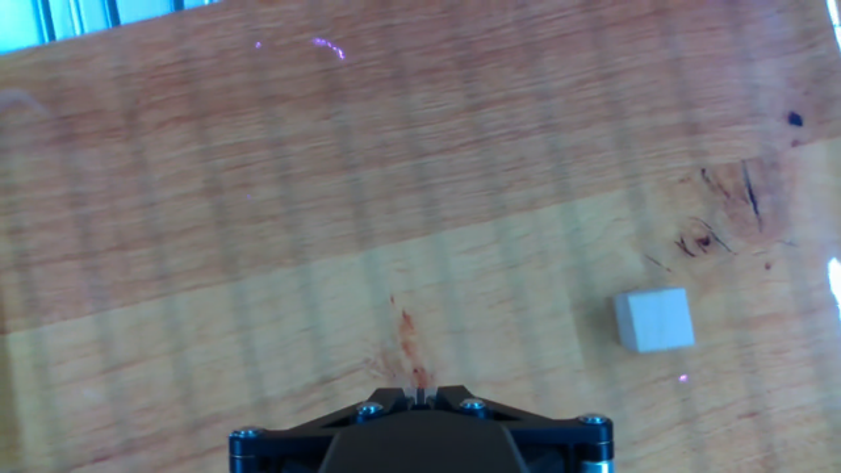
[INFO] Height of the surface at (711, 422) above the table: 0.0 centimeters
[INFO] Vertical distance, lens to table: 34.1 centimeters
